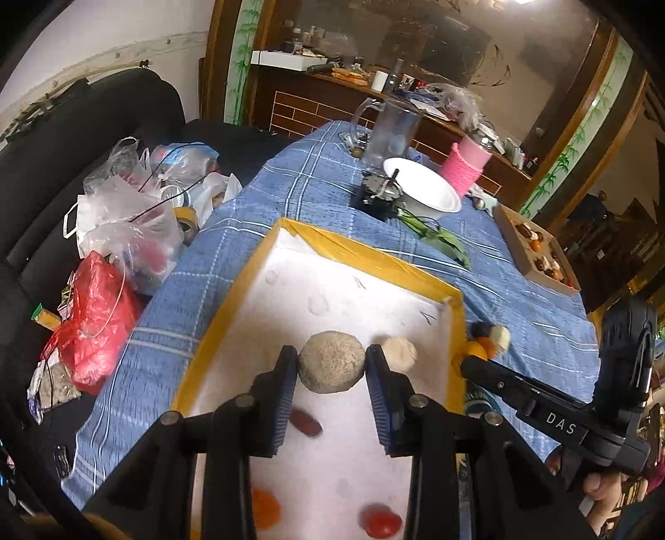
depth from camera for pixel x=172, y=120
around 697 mm
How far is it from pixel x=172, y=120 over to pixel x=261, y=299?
around 968 mm
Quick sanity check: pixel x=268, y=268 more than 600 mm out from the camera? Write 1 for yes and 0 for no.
0
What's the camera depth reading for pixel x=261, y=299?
around 248 mm
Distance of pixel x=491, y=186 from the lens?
around 821 mm
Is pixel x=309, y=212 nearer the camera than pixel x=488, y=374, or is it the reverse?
pixel x=488, y=374
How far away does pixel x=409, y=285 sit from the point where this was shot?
around 294 mm
